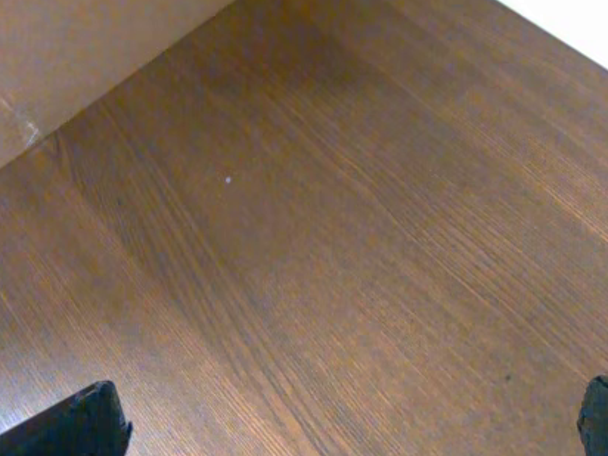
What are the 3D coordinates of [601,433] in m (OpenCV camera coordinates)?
(0.055, 0.038, 0.082)

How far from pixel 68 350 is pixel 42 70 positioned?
9.41 inches

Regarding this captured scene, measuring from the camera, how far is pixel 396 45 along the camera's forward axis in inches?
18.45

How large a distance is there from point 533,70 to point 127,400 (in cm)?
44.8

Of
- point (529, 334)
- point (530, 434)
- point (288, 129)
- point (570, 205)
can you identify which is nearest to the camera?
point (530, 434)

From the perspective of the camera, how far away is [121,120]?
47.8 cm

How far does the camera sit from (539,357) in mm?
329

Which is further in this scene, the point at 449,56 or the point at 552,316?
the point at 449,56

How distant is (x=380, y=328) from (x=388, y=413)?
61 mm

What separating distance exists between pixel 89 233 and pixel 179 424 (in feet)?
0.596

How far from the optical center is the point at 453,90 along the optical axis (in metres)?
0.436

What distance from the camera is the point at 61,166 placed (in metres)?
0.465

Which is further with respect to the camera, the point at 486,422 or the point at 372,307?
the point at 372,307

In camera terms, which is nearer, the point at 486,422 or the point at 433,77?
the point at 486,422

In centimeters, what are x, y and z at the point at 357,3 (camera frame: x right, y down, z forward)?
(5.7, -23.4, 49.9)

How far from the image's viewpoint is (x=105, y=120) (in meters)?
0.481

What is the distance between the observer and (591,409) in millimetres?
86

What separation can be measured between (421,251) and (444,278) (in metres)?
0.028

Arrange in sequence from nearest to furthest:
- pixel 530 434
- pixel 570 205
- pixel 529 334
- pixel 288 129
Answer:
pixel 530 434 < pixel 529 334 < pixel 570 205 < pixel 288 129

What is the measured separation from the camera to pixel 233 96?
470 millimetres

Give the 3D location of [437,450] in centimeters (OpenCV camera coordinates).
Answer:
(9.1, 15.3, 31.6)

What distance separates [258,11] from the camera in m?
0.514

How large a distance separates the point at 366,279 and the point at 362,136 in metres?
0.135
